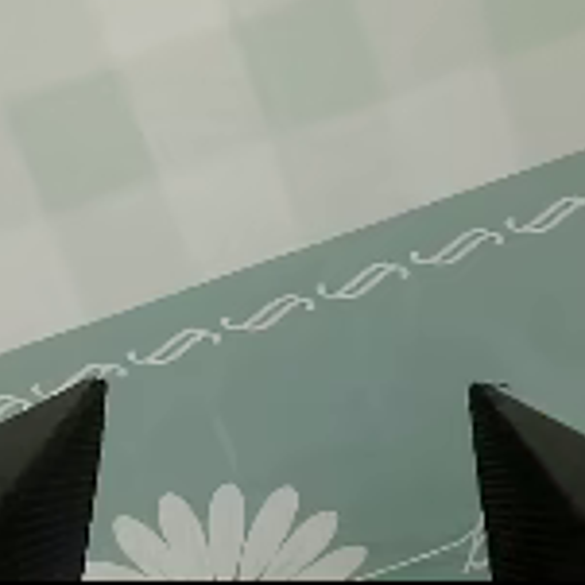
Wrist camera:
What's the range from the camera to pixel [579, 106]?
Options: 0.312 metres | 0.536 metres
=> 0.312 metres
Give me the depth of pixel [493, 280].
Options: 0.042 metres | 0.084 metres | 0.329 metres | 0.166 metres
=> 0.329 metres
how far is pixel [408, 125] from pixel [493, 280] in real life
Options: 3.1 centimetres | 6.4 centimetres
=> 6.4 centimetres
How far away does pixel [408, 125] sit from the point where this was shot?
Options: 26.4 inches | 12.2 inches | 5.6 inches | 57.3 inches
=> 12.2 inches
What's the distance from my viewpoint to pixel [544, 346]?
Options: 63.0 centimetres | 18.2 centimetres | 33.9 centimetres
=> 33.9 centimetres
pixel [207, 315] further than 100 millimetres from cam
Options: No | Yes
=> Yes
